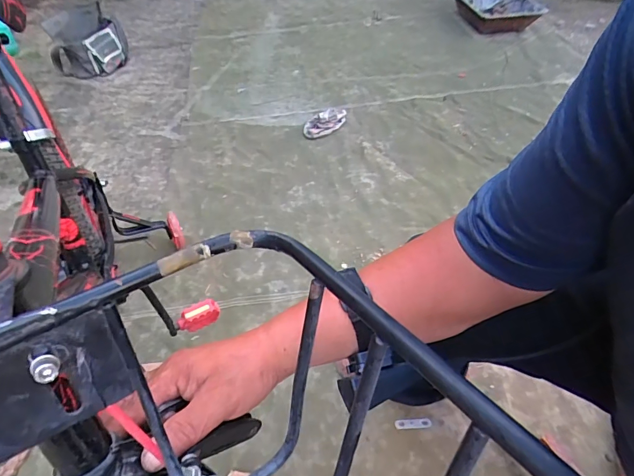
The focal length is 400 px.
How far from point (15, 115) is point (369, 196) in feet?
3.021

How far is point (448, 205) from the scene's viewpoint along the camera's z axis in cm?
118.9

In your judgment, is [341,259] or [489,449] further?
[341,259]

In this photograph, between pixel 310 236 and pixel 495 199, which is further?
pixel 310 236

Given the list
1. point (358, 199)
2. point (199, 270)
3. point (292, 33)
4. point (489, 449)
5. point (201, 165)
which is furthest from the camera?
point (292, 33)

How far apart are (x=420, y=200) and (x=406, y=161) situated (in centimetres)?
18.7

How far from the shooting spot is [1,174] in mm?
1307

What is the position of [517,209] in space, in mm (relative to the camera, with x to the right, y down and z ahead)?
(147, -21, 301)

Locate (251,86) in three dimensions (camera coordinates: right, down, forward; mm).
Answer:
(-273, -630, 1694)

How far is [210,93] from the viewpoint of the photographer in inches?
66.60

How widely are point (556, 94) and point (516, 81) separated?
6.24 inches

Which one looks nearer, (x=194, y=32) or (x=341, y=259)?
(x=341, y=259)

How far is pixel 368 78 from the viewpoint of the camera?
1.687 m

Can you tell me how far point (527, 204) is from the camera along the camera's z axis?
0.293 m

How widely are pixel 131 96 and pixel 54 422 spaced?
6.113 ft

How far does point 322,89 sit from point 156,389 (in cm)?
158.1

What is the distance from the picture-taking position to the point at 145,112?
5.385 feet

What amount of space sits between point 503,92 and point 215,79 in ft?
3.887

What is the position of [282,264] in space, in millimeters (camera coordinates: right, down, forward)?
(-91, 70, 1051)

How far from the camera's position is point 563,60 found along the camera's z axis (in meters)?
1.692

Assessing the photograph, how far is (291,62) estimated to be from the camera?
1837 mm

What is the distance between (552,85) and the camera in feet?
5.222

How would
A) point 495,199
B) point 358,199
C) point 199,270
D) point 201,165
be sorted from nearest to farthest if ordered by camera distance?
point 495,199 < point 199,270 < point 358,199 < point 201,165
